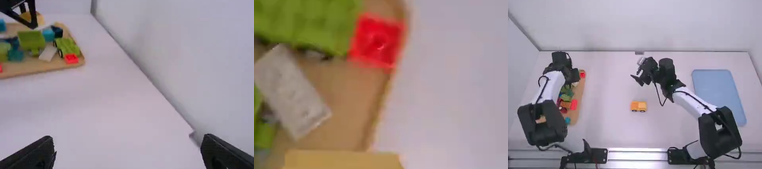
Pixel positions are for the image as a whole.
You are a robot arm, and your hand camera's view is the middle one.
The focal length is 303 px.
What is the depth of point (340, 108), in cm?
23.0
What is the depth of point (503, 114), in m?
0.231
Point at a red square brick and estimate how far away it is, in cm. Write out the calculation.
Location: (377, 41)
Opposite edges: (370, 66), (381, 18)
Apparent size = sqrt((381 - 370)^2 + (66 - 18)^2) = 49 px
True size ≈ 3.4 cm
Distance from the camera = focal length * true size / apparent size = 303 * 3.4 / 49 = 21.0 cm
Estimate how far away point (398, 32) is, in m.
0.209
